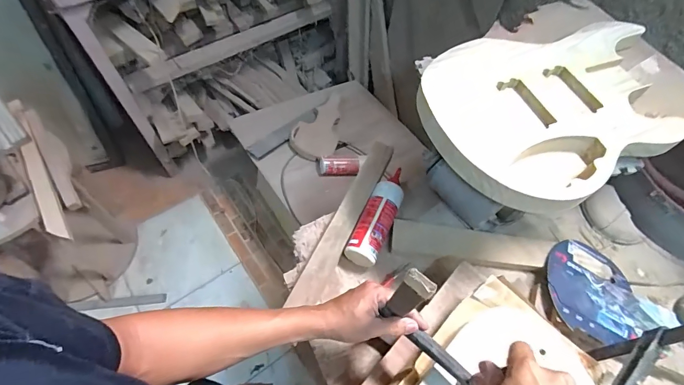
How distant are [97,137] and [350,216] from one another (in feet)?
4.296

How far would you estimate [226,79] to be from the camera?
4.978ft

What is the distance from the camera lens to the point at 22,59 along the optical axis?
4.233 feet

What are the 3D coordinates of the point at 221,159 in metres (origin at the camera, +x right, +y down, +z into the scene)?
(-0.546, -0.149, 1.672)

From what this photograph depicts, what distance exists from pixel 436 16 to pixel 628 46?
728mm

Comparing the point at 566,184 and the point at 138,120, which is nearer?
the point at 566,184

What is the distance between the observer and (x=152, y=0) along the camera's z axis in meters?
1.124

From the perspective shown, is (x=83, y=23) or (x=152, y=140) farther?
(x=152, y=140)

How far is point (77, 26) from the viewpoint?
0.985m

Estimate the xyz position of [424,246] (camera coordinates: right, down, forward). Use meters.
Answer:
(0.172, 0.113, 0.765)

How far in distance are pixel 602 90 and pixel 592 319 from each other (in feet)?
1.333

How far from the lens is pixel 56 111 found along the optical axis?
4.659 feet

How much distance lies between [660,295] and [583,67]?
496 millimetres

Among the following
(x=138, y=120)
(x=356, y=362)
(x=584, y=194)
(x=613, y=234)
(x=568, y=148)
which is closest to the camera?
(x=584, y=194)

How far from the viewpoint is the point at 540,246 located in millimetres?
773

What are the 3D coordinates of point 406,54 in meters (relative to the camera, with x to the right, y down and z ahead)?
(0.252, -0.544, 1.445)

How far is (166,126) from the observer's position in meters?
1.378

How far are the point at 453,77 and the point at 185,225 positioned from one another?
1302 mm

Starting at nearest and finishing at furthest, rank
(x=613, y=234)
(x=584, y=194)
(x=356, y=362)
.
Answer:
(x=584, y=194), (x=356, y=362), (x=613, y=234)

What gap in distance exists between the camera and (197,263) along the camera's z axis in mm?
1498

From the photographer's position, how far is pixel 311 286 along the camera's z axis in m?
0.710

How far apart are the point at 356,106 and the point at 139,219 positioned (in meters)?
1.024

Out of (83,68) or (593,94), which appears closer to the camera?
(593,94)
